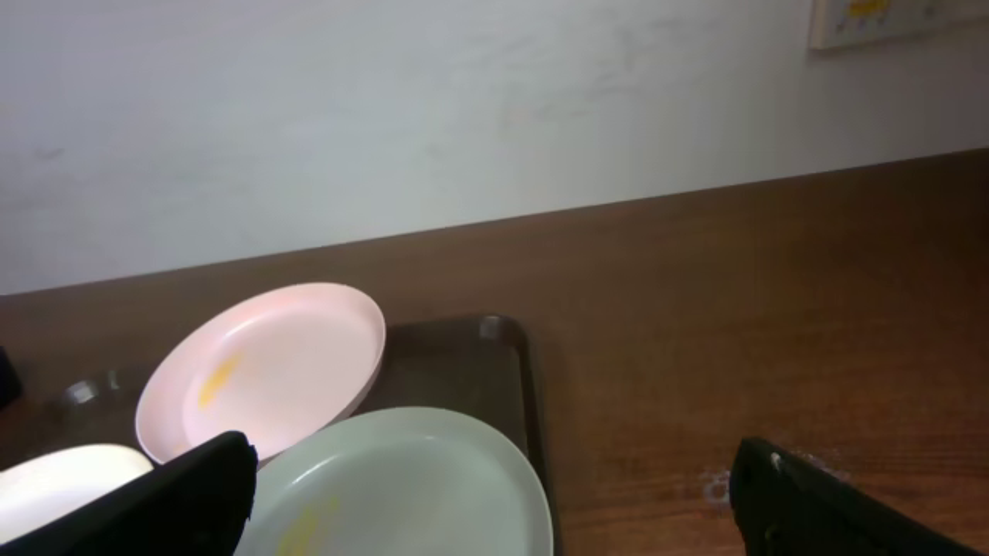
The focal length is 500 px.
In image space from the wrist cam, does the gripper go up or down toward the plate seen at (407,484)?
Down.
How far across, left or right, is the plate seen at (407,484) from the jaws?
Left: 49 millimetres.
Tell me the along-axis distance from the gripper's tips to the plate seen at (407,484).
About 144 millimetres.
